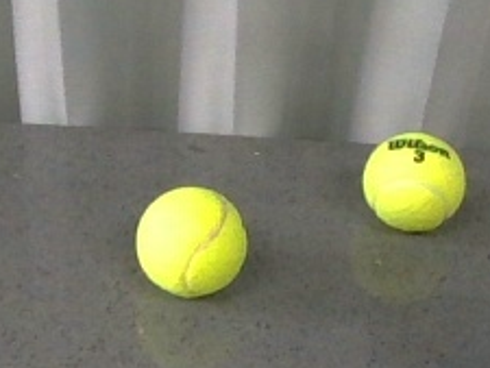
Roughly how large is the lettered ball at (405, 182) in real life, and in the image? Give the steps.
True size ≈ 6.5 cm
Opposite edges: (364, 182), (464, 182)
Size in the image = 464 - 364 = 100 px
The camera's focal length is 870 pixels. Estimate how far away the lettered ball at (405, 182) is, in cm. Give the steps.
Depth = focal length · true size / size in the image = 870 · 6.5 / 100 = 56.5 cm
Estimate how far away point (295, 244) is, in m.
0.58
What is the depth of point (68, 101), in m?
0.68
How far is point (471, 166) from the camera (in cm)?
69.2
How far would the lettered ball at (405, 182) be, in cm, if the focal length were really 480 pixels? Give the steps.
Depth = focal length · true size / size in the image = 480 · 6.5 / 100 = 31.2 cm
